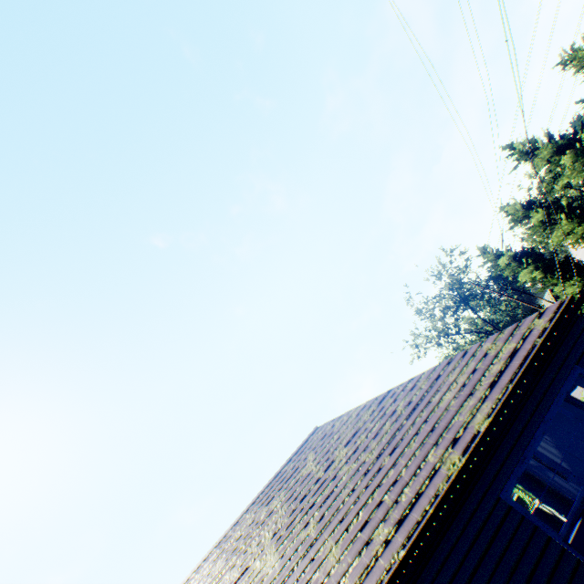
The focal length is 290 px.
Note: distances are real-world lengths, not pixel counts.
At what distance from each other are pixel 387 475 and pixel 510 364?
11.1 feet

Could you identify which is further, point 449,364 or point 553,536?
point 449,364

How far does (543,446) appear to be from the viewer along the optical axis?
991 cm

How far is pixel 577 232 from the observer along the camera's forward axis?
2188 cm

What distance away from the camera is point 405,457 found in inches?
238

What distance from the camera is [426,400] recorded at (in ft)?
23.2

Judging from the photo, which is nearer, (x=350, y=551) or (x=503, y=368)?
(x=350, y=551)

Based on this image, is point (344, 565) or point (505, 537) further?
point (344, 565)

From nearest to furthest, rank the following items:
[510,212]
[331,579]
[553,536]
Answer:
[553,536] → [331,579] → [510,212]

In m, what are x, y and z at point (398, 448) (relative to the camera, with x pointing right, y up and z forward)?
(2.35, -3.46, 6.46)

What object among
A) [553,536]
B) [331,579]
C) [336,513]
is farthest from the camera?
[336,513]

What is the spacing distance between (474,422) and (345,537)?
328 cm

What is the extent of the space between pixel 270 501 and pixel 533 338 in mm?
8577

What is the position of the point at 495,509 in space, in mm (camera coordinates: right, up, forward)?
(3208, -3424, 4594)

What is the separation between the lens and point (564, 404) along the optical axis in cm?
782

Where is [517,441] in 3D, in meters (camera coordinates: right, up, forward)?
(3.91, -2.58, 5.05)

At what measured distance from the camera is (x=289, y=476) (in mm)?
9531

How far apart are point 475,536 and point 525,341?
373cm

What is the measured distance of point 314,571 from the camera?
5.49 metres

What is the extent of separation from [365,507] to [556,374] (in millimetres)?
4463

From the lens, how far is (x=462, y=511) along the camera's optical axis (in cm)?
470

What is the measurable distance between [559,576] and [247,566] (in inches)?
257

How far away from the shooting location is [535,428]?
5090mm
